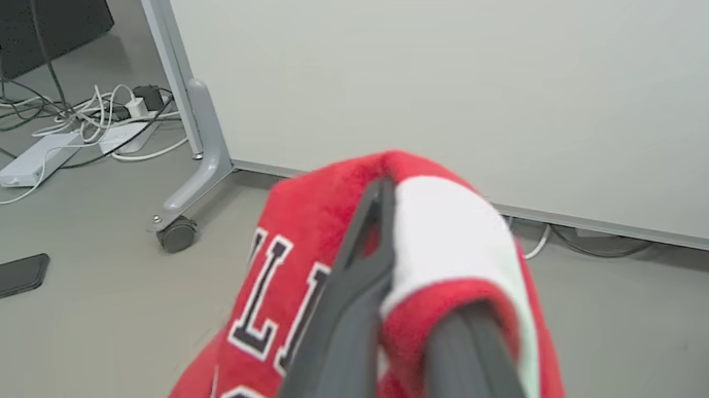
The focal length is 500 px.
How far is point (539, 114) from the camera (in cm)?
67.6
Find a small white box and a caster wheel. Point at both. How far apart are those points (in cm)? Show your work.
Small white box: at (56, 148), depth ~ 114.7 cm
Caster wheel: at (179, 232), depth ~ 85.5 cm
Difference across the image ~ 45.3 cm
Depth difference = 114.7 - 85.5 = 29.2 cm
Total distance = sqrt(difference across the image**2 + depth difference**2) = sqrt(45.3**2 + 29.2**2) = 53.9 cm
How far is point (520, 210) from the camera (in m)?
0.778
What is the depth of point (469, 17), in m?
0.636
